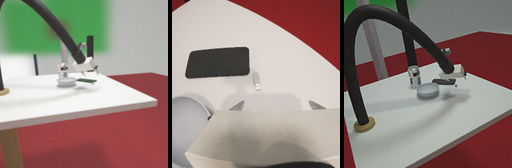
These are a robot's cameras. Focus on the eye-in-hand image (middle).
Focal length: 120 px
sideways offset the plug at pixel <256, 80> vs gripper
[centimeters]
Just about 3 centimeters to the left.

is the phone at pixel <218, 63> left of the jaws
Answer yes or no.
yes

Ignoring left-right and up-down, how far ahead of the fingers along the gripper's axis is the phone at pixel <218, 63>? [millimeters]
Around 84 millimeters forward.

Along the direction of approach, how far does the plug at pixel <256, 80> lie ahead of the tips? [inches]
Roughly 3 inches ahead of the tips.

